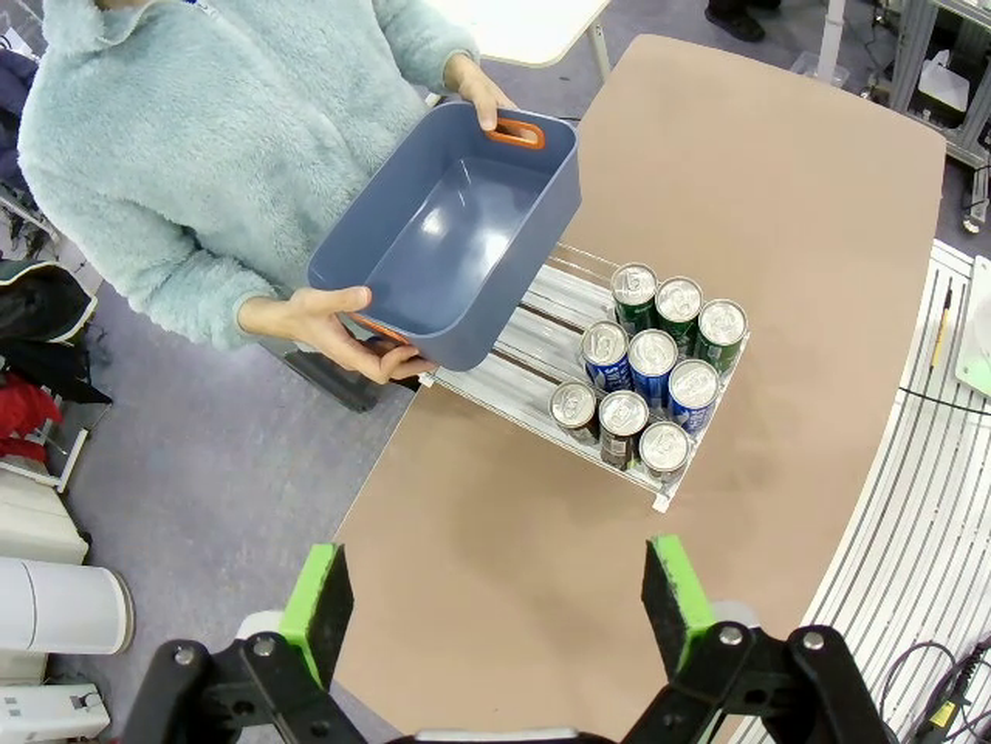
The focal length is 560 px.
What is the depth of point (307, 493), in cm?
180.6
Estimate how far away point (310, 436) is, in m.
1.87
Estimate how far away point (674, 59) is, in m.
0.84
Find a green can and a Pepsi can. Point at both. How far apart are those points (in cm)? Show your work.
Green can: at (635, 279), depth ~ 53.6 cm
Pepsi can: at (604, 341), depth ~ 58.4 cm
Offset in the image plane ~ 6.3 cm
Depth offset = 58.4 - 53.6 = 4.8 cm
Straight-line distance = sqrt(offset in the image plane**2 + depth offset**2) = sqrt(6.3**2 + 4.8**2) = 7.9 cm
